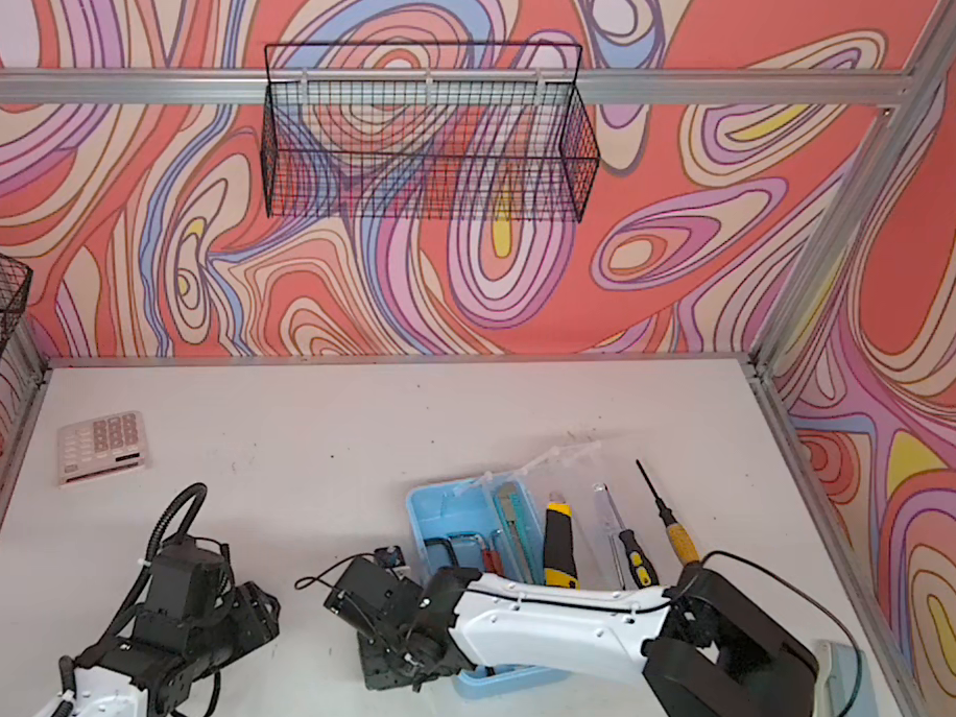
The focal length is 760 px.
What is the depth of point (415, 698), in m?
0.893
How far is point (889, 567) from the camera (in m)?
0.986
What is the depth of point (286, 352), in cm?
126.7
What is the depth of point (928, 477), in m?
0.936
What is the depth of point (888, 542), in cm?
98.9
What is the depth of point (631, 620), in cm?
52.7
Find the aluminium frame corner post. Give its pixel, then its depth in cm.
(841, 243), 108.9 cm
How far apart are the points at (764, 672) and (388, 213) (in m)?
0.802
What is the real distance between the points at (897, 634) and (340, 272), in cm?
89.6
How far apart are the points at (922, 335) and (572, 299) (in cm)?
45.5
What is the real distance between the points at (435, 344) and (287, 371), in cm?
25.0
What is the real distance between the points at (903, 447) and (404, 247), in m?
0.707
